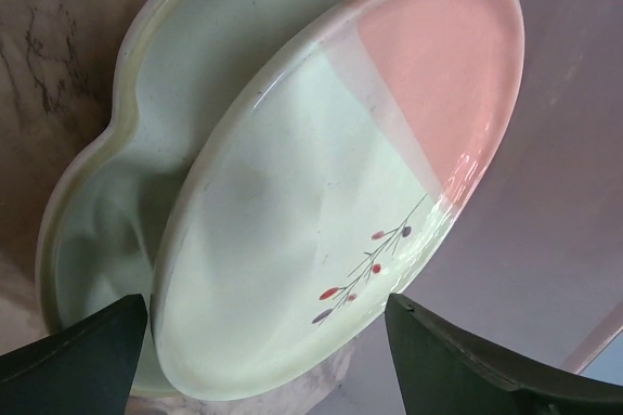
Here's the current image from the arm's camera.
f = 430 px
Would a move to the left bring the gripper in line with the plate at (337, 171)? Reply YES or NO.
NO.

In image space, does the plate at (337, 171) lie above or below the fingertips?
Above.

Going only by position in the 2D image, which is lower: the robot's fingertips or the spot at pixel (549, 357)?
The spot at pixel (549, 357).

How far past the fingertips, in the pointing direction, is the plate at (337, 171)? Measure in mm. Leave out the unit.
39

